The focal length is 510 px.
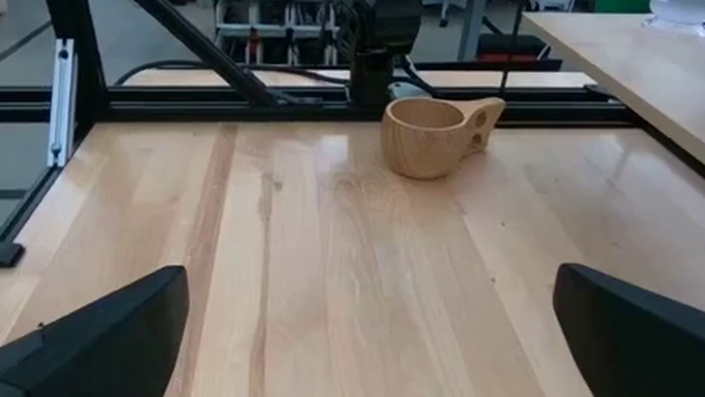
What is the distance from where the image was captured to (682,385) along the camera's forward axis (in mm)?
76

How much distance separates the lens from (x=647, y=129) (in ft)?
2.276

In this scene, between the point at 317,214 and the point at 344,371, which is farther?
the point at 317,214

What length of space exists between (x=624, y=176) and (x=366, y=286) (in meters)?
0.357

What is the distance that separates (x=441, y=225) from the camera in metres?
0.495

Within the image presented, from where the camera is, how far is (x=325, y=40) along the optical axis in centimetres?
225.0

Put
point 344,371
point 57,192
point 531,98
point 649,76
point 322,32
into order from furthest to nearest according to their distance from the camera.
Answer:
1. point 322,32
2. point 531,98
3. point 57,192
4. point 649,76
5. point 344,371

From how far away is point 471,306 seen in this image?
1.341 feet

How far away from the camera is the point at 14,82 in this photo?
2726 millimetres

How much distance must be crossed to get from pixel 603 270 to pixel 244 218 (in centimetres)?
32.8

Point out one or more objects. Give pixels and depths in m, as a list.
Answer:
- tan handled mug (432, 137): 0.525 m

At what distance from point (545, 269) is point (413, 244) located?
115 millimetres

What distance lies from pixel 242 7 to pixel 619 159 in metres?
1.867

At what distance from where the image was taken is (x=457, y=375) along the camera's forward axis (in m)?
0.354

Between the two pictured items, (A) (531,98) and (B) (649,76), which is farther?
(A) (531,98)

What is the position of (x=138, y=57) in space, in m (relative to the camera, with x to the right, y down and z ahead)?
(-1.281, -0.847, 2.962)

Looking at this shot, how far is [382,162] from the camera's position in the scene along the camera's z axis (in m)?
0.589

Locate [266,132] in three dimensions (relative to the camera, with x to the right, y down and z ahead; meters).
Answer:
(-0.109, -0.082, 0.632)
